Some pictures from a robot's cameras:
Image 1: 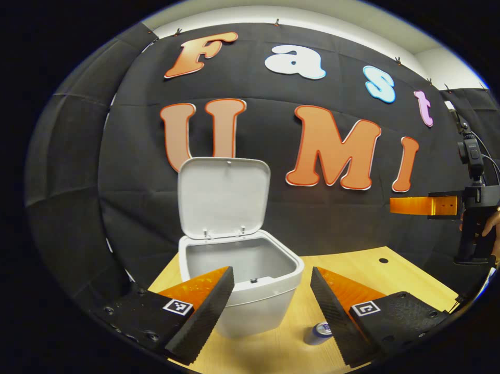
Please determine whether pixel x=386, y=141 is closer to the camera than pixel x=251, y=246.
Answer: No
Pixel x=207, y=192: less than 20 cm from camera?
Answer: No
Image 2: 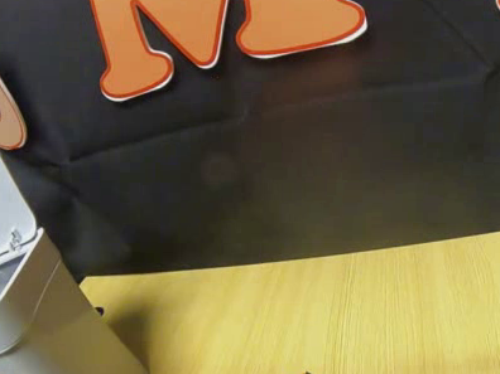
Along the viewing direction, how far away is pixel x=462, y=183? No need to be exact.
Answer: 65 cm
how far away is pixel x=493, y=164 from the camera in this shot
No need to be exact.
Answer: 61 cm
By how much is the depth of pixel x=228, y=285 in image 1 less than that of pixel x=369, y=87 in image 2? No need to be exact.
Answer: 46 cm
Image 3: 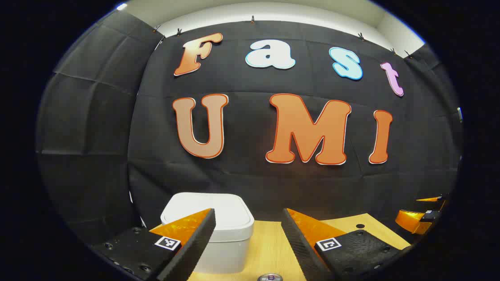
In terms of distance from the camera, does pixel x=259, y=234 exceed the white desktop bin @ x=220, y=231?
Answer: Yes
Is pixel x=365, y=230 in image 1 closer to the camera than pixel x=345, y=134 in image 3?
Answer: No
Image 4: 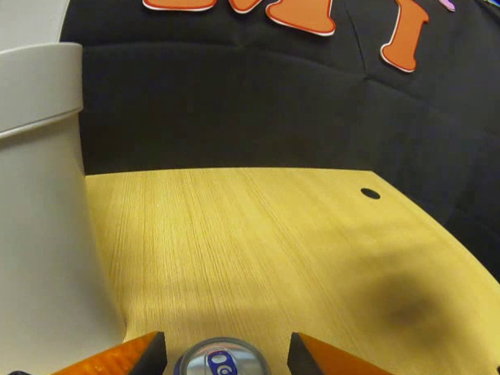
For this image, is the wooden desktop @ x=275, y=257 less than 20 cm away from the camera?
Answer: No
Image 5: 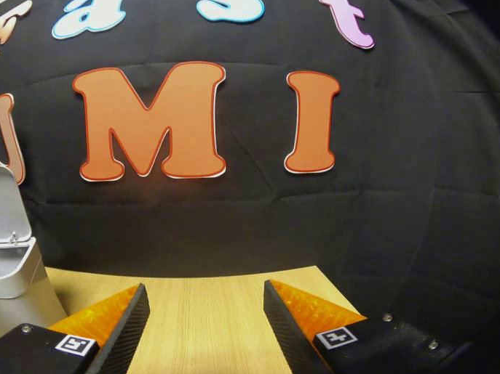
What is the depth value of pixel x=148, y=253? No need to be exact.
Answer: 72 cm
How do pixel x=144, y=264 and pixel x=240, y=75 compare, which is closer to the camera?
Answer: Pixel x=240, y=75
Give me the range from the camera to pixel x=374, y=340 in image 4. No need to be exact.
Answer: 25 cm
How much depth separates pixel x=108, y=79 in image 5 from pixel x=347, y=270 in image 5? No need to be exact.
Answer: 51 cm
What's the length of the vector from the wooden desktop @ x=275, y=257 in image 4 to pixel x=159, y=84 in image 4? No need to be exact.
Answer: 40 cm
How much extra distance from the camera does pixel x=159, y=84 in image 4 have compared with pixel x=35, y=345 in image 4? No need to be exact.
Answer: 31 cm
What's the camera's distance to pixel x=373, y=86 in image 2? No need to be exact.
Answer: 58 cm
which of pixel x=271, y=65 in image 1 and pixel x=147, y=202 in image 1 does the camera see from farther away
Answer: Pixel x=147, y=202 in image 1
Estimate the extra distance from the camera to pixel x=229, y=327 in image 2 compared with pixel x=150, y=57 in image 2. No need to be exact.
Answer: 11 cm
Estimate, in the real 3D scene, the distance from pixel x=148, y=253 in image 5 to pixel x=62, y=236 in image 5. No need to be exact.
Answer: 33 cm
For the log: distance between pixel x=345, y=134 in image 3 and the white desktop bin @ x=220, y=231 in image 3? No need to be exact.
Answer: 62 cm
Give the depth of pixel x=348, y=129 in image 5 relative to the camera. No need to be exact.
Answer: 78 cm
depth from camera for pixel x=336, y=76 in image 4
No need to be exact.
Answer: 54 cm
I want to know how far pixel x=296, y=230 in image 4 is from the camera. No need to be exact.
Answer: 46 cm
